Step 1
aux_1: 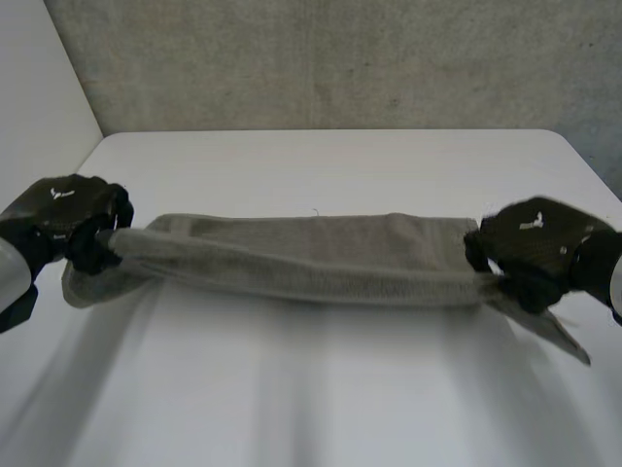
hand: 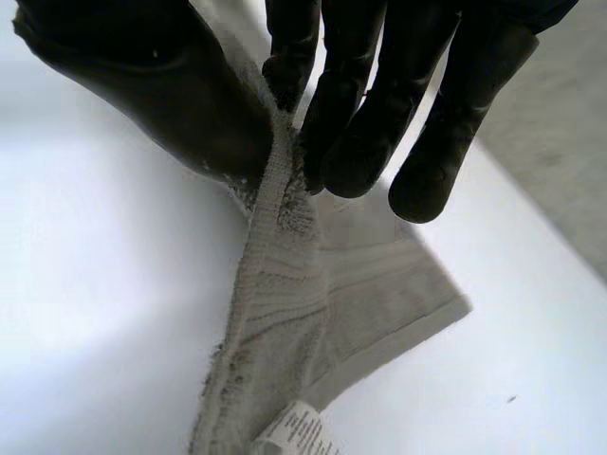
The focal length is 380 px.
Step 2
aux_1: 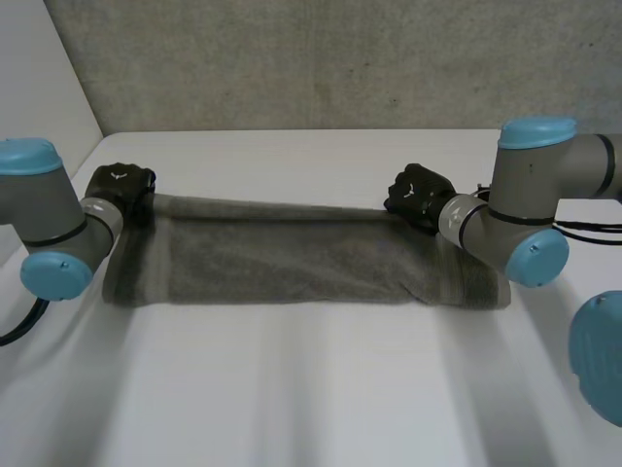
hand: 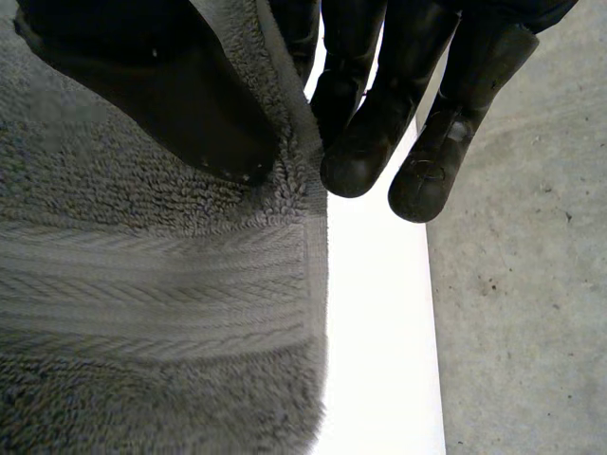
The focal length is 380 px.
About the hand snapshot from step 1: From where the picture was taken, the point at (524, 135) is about 65.8 centimetres away.
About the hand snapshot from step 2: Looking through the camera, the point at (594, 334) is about 39.8 centimetres away.
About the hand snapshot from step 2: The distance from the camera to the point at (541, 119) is 46.6 centimetres.
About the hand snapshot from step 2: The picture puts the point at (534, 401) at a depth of 41.8 centimetres.
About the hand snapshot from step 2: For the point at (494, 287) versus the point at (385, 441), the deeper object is the point at (494, 287).
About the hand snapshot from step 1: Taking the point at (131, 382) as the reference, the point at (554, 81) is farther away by 38.4 centimetres.
